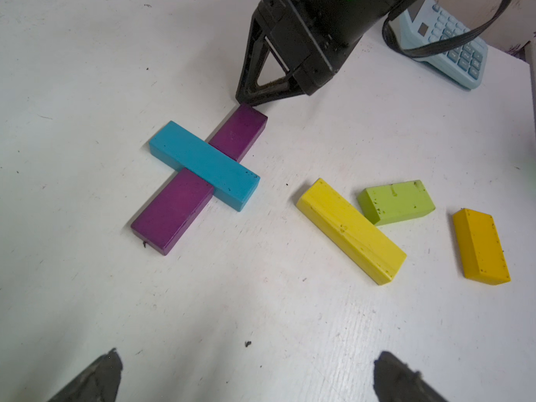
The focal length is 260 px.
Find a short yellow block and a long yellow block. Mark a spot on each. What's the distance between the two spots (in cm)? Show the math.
Short yellow block: at (481, 253), depth ≈ 21.8 cm
Long yellow block: at (337, 218), depth ≈ 20.8 cm
Offset across the image ≈ 12.8 cm
Depth offset = 21.8 - 20.8 = 1.0 cm
Distance = √(offset across the image² + depth offset²) = √(12.8² + 1.0²) = 12.8 cm
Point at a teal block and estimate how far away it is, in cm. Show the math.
Position in the image: (179, 148)
Opposite edges: (156, 134), (250, 195)
Size in the image = √((250 - 156)² + (195 - 134)²) = 112 px
Physical size ≈ 9.1 cm
Distance from the camera = focal length × physical size / size in the image = 260 × 9.1 / 112 = 21.1 cm
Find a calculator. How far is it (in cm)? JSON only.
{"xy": [427, 24], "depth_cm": 35.5}
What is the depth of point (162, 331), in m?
0.166
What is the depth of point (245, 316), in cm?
17.8
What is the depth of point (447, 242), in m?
0.234
